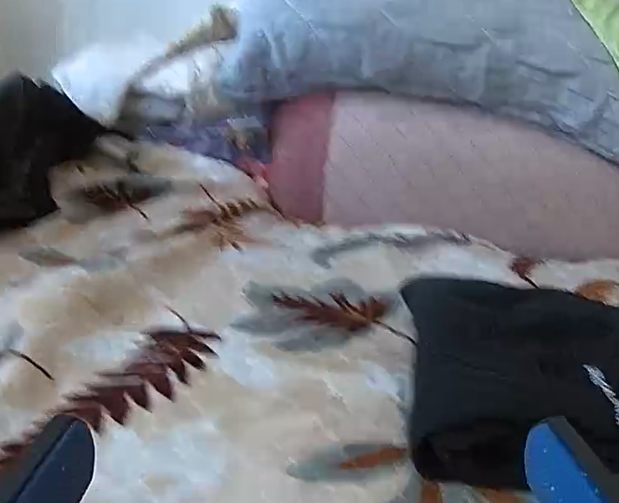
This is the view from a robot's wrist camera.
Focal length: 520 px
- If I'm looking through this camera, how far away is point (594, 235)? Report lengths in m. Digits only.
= 0.625
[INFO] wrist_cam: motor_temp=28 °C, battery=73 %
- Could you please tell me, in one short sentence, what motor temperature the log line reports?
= The log line reports a motor temperature of 28 °C.
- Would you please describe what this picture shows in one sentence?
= A slightly blurry view shows a leaf-patterned blanket with dark folded cloth lying on it, pink and grey bedding behind, and two gripper tips at the bottom edge.
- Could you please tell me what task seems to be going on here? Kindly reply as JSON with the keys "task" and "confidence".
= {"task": "handling or tidying folded cloth items on a bed", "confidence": "low"}
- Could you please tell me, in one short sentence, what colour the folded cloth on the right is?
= The folded cloth on the right is black.
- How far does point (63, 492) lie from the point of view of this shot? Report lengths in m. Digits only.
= 0.089
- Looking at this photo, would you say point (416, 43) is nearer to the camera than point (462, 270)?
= No
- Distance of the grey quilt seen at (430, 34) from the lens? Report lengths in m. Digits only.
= 0.620
